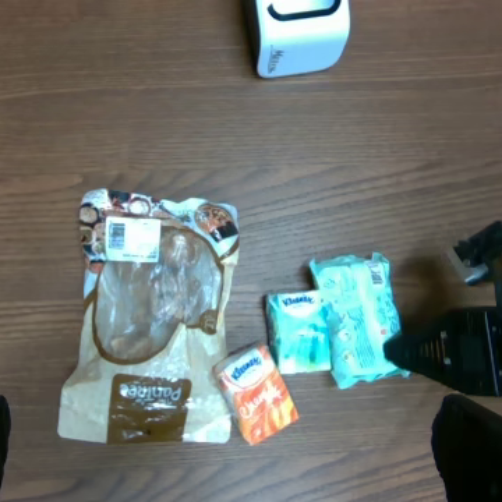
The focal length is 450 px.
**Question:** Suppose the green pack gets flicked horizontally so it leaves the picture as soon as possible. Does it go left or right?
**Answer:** Right

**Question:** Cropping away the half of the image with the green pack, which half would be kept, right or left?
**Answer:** Left

